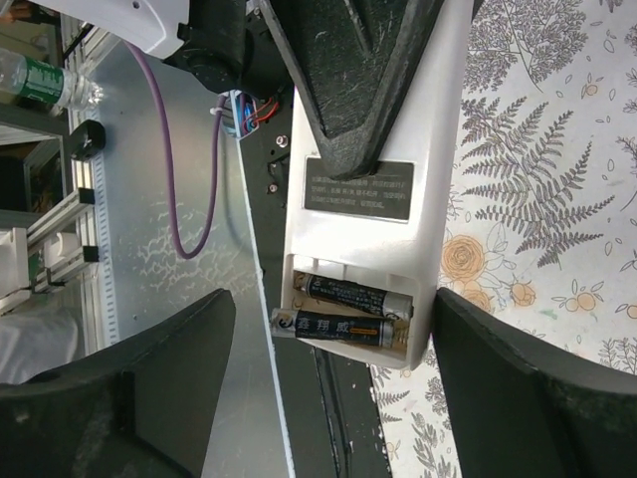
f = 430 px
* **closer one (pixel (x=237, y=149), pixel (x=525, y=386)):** pixel (x=525, y=386)
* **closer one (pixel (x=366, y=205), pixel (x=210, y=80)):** pixel (x=366, y=205)
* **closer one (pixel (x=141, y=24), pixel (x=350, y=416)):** pixel (x=141, y=24)
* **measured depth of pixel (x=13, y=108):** 208.1 centimetres
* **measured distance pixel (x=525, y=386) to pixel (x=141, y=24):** 39.3 centimetres
